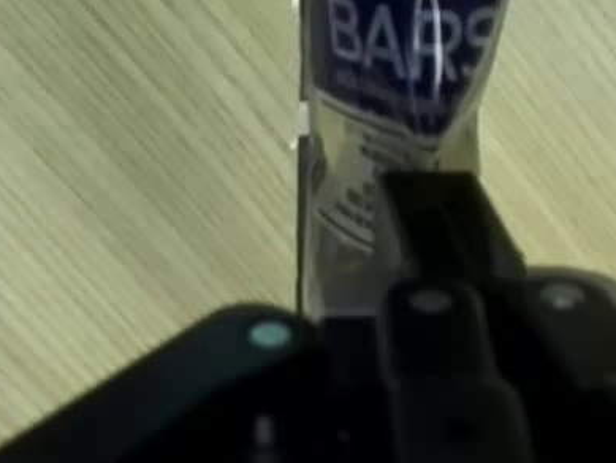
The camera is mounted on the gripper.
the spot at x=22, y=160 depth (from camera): 31.0 cm
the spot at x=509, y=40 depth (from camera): 30.8 cm
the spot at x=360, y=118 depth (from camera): 16.0 cm
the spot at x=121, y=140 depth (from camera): 31.0 cm
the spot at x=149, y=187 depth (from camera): 31.8 cm
